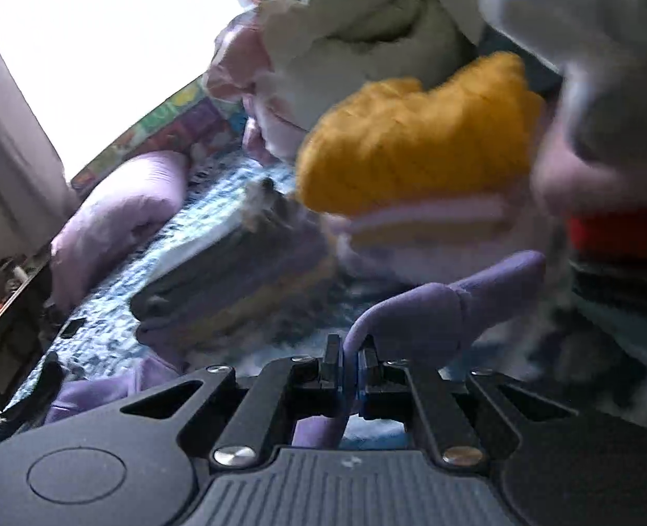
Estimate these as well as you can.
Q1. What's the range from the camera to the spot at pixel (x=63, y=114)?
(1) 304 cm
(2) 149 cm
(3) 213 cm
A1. (2)

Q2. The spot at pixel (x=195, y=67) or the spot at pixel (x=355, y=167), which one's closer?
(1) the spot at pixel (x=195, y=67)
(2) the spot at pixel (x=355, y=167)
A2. (2)

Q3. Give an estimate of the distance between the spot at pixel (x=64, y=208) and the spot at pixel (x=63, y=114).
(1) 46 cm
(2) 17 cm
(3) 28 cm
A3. (1)

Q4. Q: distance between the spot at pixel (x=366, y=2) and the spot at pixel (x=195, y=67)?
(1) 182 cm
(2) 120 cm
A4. (2)

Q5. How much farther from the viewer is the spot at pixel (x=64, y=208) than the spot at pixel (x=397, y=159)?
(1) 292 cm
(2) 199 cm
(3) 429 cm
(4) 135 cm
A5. (4)

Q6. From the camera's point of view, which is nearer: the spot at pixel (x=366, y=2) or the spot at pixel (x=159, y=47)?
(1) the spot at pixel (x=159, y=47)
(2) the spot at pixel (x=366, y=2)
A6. (2)

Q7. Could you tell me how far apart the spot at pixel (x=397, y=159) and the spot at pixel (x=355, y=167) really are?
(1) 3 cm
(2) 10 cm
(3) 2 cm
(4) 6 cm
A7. (1)

